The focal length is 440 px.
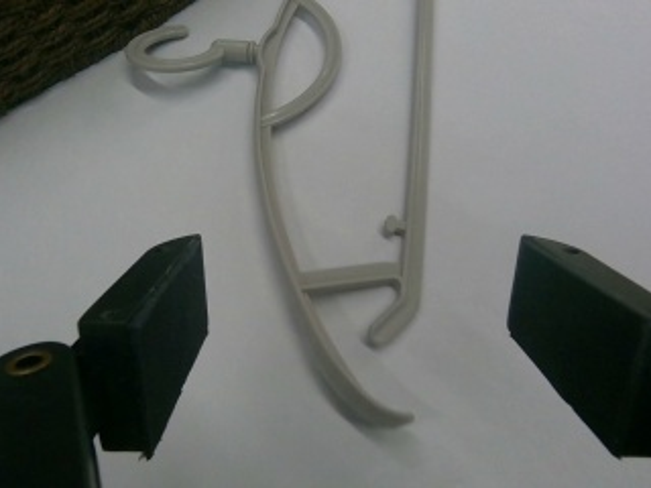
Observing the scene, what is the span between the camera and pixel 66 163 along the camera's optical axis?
0.249m

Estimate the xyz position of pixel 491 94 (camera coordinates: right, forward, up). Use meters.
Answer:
(0.097, 0.261, 0.088)

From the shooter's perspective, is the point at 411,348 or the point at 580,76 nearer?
the point at 411,348

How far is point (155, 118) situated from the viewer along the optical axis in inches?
10.31

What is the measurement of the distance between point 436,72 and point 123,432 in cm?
26.2

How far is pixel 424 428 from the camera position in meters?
0.181

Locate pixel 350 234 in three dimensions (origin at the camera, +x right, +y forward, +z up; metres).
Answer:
(0.013, 0.222, 0.005)

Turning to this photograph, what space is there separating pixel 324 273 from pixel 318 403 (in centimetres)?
5.9

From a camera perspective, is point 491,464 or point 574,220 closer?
point 491,464

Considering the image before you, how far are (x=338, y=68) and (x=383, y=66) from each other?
28mm

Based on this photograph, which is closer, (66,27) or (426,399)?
(426,399)

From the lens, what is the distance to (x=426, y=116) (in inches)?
10.01

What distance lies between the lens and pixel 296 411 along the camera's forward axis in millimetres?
186

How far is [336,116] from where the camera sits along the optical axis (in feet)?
0.845

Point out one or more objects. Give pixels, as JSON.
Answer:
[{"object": "hanger", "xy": [273, 202]}]

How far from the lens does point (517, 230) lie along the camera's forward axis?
0.220 m

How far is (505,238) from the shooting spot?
0.716 feet

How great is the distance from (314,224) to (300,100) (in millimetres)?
83
